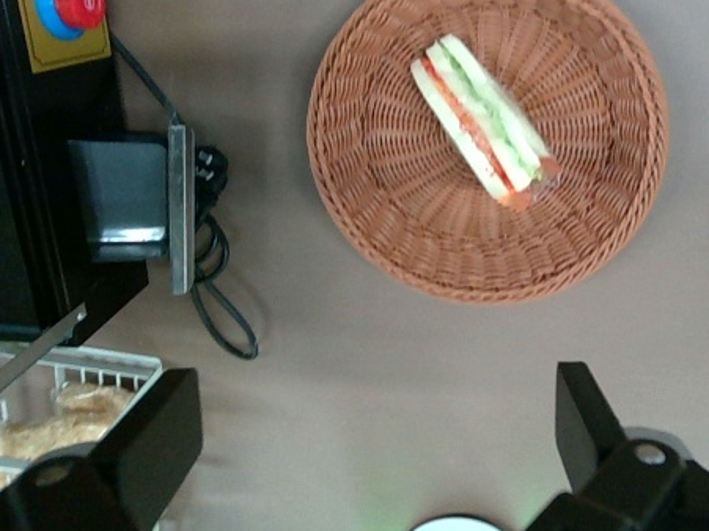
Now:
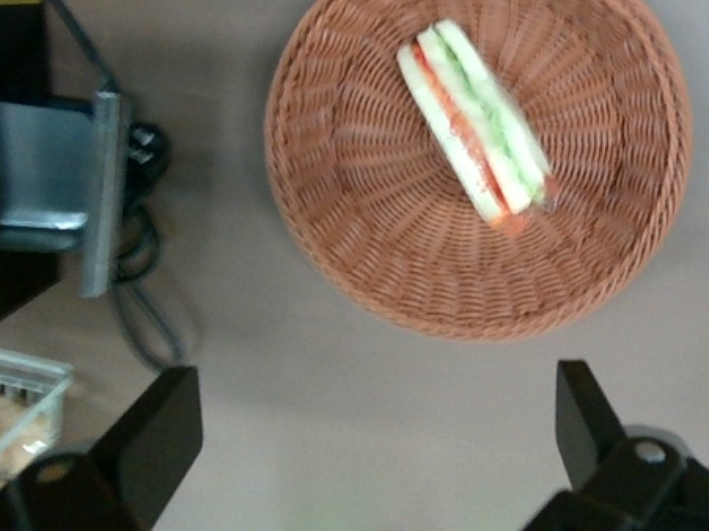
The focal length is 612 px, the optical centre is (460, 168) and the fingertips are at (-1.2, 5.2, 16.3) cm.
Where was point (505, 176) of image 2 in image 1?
[508, 162]
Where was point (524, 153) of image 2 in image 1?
[522, 141]
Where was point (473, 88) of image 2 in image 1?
[476, 91]
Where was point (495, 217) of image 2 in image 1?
[504, 196]
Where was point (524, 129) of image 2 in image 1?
[521, 121]
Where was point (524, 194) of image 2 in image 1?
[525, 175]
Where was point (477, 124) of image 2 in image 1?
[481, 121]
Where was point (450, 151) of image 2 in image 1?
[461, 145]
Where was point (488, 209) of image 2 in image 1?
[497, 190]
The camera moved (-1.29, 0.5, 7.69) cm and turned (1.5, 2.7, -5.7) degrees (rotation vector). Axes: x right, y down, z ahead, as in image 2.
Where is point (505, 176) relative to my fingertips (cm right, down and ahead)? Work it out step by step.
Same point in image 1: (508, 162)
Lens distortion: small
Corrected for the turn = (508, 162) rotated by (-1.5, -2.7, 5.7) degrees = (479, 181)
Disparity in x = 479 − 505 = -26 px
Pixels from centre = 479 − 460 = 19 px
Depth = (focal length × move right − pixels from centre × move ahead) / disparity = (612 × (-1.29) − 19 × 7.69) / (-26) = (-789.48 − 146.11) / (-26) = -935.59 / (-26) = 36.0 cm
Right of the camera = (x − centre x) × depth / focal length = (505 − 460) × 36.0 / 612 = 2.6 cm
Down from the camera = (y − centre y) × depth / focal length = (176 − 168) × 36.0 / 612 = 0.5 cm
Offset = (right, down, depth) − fingertips = (2.6, 0.5, 36.0) − (-1.2, 5.2, 16.3) = (3.8, -4.7, 19.7) cm
Between the fingers? no
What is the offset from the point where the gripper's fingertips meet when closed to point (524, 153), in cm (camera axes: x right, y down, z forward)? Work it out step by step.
Same point in image 1: (522, 141)
Lens distortion: small
Corrected for the turn = (522, 141) rotated by (-1.5, -2.7, 5.7) degrees = (495, 162)
Disparity in x = 495 − 524 = -29 px
Pixels from centre = 495 − 460 = 35 px
Depth = (focal length × move right − pixels from centre × move ahead) / disparity = (612 × (-1.29) − 35 × 7.69) / (-29) = (-789.48 − 269.15) / (-29) = -1058.63 / (-29) = 36.5 cm
Right of the camera = (x − centre x) × depth / focal length = (524 − 460) × 36.5 / 612 = 3.8 cm
Down from the camera = (y − centre y) × depth / focal length = (153 − 168) × 36.5 / 612 = -0.9 cm
Offset = (right, down, depth) − fingertips = (3.8, -0.9, 36.5) − (-1.2, 5.2, 16.3) = (5.0, -6.1, 20.2) cm
Between the fingers? no
